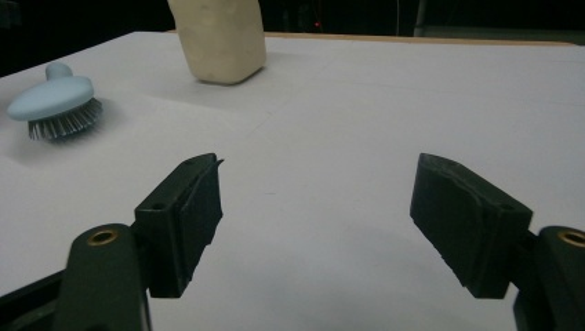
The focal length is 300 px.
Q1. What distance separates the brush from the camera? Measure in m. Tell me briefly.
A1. 0.256 m.

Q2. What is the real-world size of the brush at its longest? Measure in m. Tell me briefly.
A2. About 0.075 m, I think.

